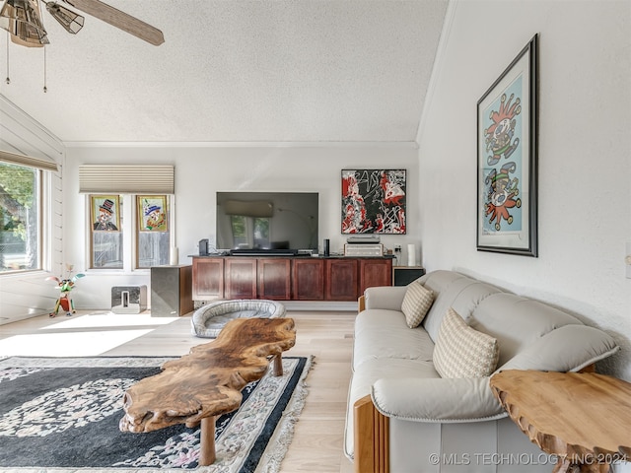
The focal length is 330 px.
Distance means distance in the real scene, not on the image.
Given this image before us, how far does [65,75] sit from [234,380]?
4.17 meters

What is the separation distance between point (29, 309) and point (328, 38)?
16.6 feet

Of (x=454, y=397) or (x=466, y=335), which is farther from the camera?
(x=466, y=335)

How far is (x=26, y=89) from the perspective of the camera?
3977mm

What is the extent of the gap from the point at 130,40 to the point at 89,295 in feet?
12.0

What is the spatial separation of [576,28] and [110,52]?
4022mm

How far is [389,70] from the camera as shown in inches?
142

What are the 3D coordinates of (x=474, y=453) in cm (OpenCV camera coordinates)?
(53, 72, 109)

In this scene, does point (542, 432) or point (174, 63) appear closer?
point (542, 432)

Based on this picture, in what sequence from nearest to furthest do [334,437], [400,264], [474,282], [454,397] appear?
[454,397]
[334,437]
[474,282]
[400,264]

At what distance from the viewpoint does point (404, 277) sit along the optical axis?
13.9ft

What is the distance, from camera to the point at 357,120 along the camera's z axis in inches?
173

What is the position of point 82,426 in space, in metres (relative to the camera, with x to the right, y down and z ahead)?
(-1.34, 1.09, 1.87)

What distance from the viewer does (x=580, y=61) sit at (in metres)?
1.37

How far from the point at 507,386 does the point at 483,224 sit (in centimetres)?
162

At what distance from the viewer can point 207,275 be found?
15.0 ft

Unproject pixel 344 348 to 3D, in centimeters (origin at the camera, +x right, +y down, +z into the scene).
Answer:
(28, 108, 315)

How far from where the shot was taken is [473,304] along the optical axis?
6.16ft

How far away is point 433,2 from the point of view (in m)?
2.92

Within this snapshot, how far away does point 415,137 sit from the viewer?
15.4 ft

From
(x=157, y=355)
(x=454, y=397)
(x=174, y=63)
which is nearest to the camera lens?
(x=454, y=397)

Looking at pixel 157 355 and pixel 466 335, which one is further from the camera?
pixel 157 355

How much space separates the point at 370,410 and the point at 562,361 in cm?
67
